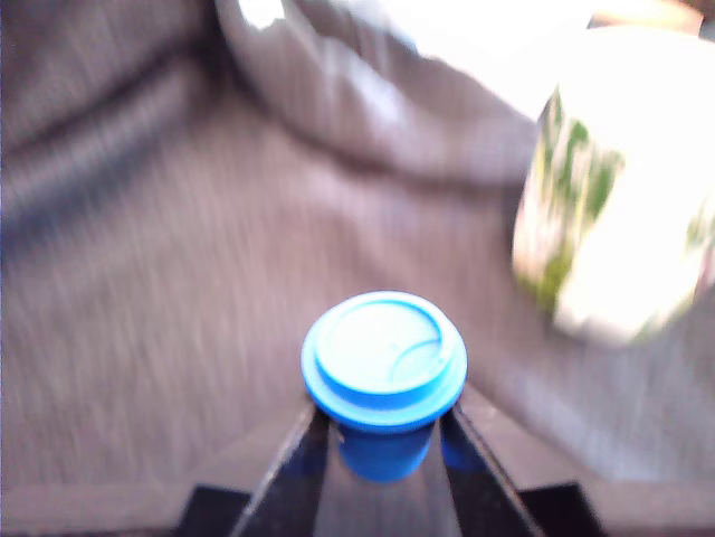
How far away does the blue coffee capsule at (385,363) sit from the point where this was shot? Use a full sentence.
From the viewpoint of this photo, the blue coffee capsule at (385,363) is 10.3 cm away.
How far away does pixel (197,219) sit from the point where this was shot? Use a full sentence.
From the viewpoint of this photo, pixel (197,219) is 26.7 cm away.
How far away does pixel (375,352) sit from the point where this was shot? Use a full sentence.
From the viewpoint of this photo, pixel (375,352) is 10.5 cm away.
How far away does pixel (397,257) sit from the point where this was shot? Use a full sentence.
From the viewpoint of this photo, pixel (397,257) is 26.8 cm away.
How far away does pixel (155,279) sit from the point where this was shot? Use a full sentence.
From the viewpoint of this photo, pixel (155,279) is 23.7 cm away.
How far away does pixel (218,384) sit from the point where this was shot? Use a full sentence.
From the viewpoint of this photo, pixel (218,384) is 19.8 cm away.
